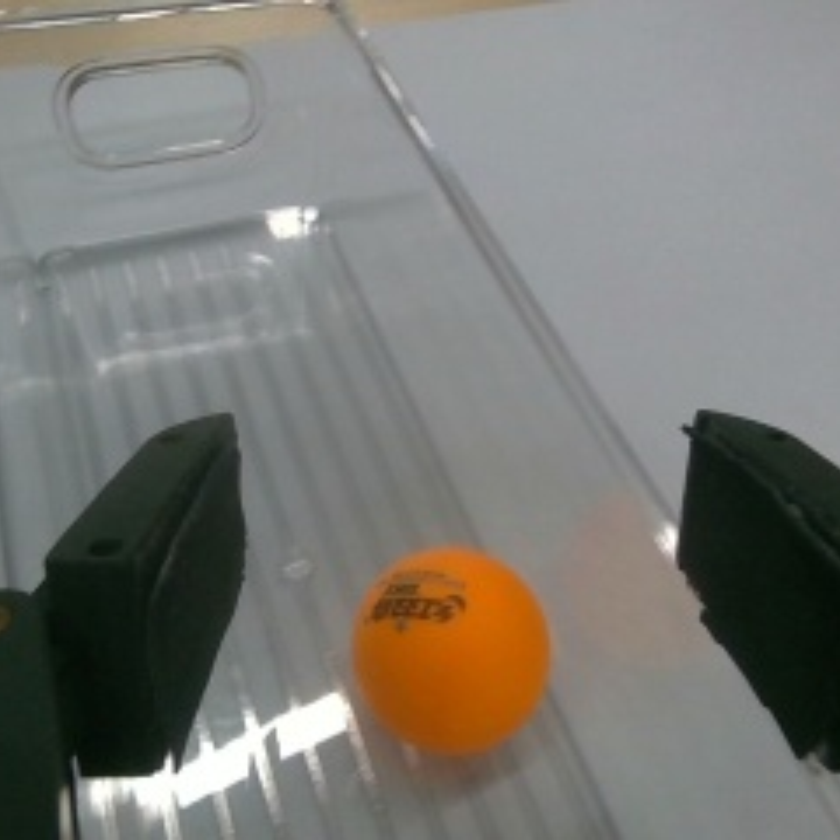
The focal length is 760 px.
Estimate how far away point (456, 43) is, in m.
0.325
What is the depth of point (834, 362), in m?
0.246
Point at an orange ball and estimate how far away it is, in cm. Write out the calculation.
Position in the image: (453, 645)
Endpoints: (453, 547), (453, 757)
Apparent span = 757 - 547 = 210 px
Physical span ~ 4.2 cm
Depth = focal length * physical span / apparent span = 760 * 4.2 / 210 = 15.2 cm
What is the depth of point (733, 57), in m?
0.341
